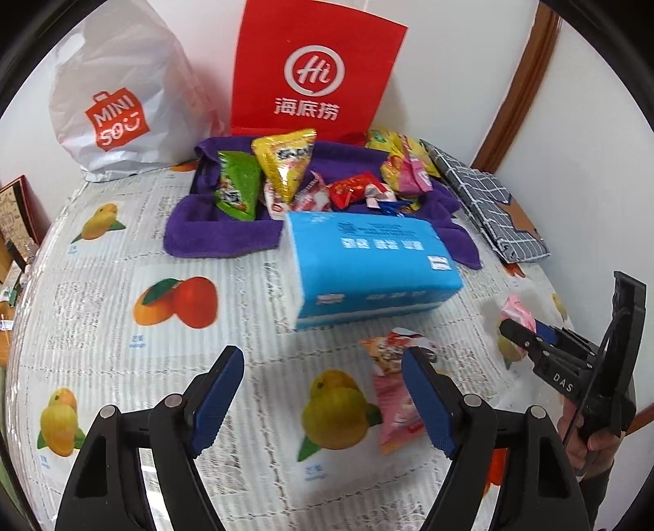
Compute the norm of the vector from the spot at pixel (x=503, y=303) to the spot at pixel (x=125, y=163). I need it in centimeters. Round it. ~59 cm
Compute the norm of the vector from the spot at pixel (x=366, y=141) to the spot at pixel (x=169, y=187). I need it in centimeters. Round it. ~33 cm
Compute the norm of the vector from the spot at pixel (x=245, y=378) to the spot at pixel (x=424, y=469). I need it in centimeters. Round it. ~16 cm
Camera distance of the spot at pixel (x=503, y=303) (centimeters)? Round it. ~29 cm
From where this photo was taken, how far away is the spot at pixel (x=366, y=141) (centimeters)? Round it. ~38 cm
